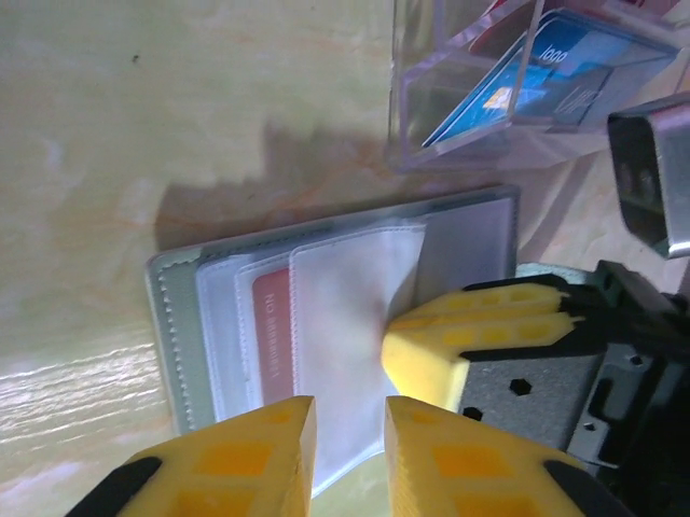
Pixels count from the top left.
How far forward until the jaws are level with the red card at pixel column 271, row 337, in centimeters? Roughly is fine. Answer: 3 centimeters.
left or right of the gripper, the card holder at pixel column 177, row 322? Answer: Left.
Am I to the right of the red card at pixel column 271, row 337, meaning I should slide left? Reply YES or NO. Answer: YES.
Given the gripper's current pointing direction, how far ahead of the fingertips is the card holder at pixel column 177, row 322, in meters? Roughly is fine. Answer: 0.02 meters.
